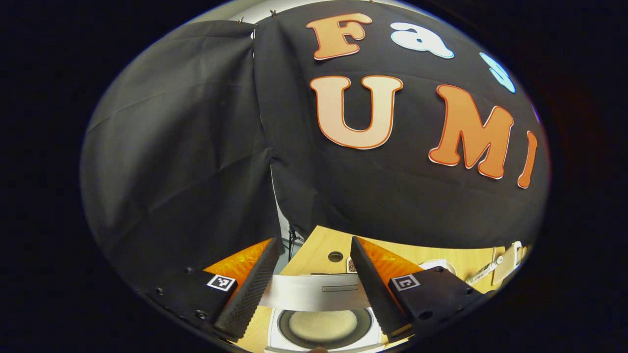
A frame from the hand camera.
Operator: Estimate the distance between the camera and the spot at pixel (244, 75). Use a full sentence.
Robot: The spot at pixel (244, 75) is at a depth of 50.1 cm.
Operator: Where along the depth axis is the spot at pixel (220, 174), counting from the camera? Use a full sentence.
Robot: Seen from the camera, the spot at pixel (220, 174) lies at a depth of 52.9 cm.
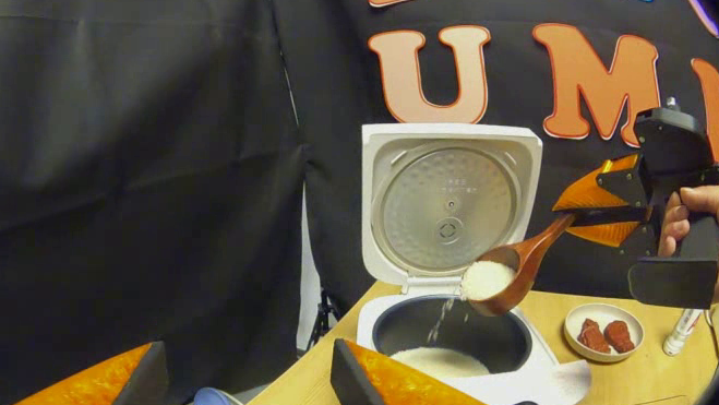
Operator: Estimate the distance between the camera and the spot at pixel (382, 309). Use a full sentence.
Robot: The spot at pixel (382, 309) is at a depth of 44.9 cm.
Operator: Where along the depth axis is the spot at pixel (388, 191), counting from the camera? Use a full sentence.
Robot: Seen from the camera, the spot at pixel (388, 191) lies at a depth of 42.5 cm.
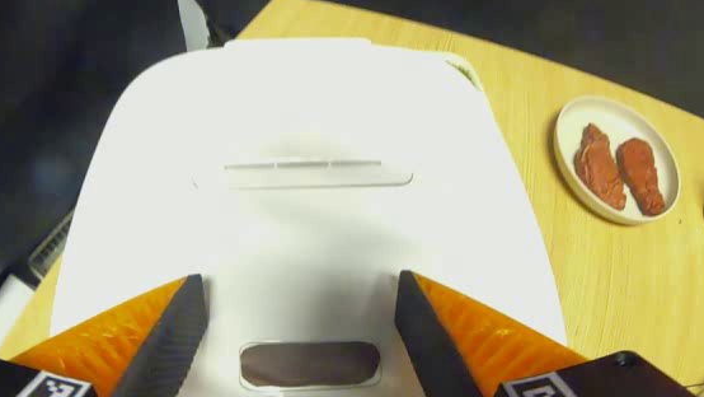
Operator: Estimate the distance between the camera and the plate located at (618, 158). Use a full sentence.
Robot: The plate located at (618, 158) is at a depth of 43.7 cm.
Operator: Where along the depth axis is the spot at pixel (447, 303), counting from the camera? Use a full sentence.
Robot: Seen from the camera, the spot at pixel (447, 303) lies at a depth of 13.8 cm.
